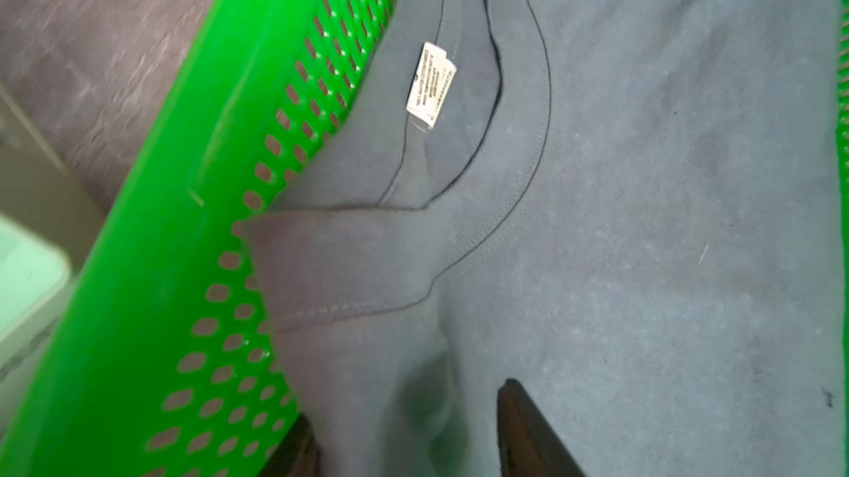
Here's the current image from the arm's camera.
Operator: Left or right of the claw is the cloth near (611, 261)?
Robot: right
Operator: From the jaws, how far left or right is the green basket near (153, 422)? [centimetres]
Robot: left: 6.0 centimetres
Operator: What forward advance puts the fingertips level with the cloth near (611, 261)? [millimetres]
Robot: 53 millimetres
